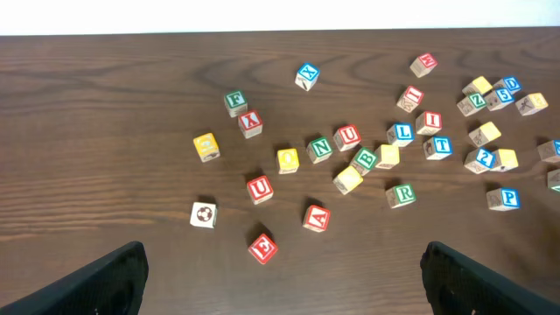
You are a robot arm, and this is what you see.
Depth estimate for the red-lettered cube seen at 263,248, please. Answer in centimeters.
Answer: 38.7
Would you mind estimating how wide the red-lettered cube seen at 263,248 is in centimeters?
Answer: 3.1
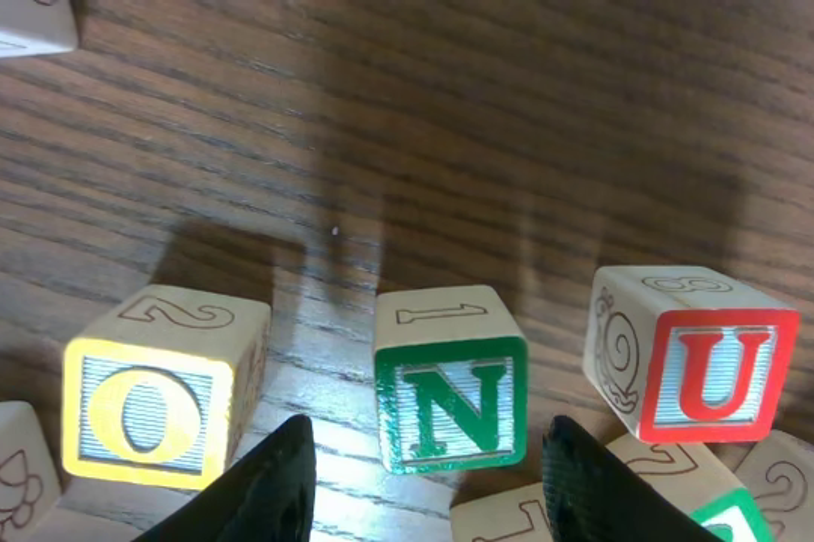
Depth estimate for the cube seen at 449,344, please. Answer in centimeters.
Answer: 9.1
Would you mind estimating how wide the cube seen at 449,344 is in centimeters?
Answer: 2.9
